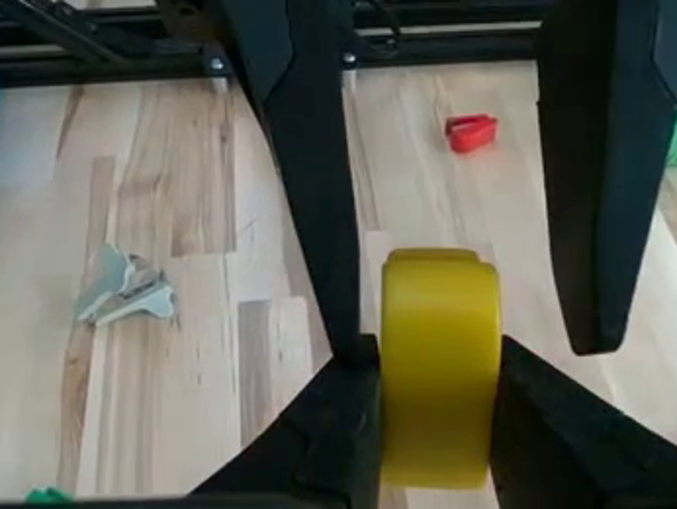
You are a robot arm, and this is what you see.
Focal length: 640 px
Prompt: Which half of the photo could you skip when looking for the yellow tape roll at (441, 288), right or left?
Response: left

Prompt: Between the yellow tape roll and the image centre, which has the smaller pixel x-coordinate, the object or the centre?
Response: the centre

